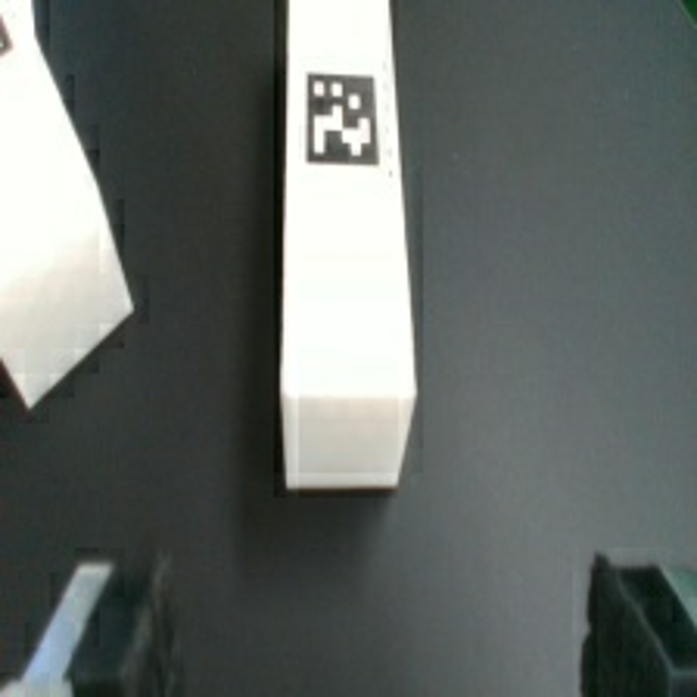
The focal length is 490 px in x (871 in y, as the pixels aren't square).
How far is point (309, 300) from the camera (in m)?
0.115
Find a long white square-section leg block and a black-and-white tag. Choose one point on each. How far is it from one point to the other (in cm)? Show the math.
Long white square-section leg block: pixel (350, 266), depth ≈ 11.9 cm
Black-and-white tag: pixel (340, 119), depth ≈ 13.4 cm
Gap across the image ≈ 2.4 cm
Depth gap = 13.4 − 11.9 = 1.5 cm
Straight-line distance = √(gap across the image² + depth gap²) = √(2.4² + 1.5²) = 2.8 cm
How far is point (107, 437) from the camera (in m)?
0.133
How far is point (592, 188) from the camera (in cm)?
17.6
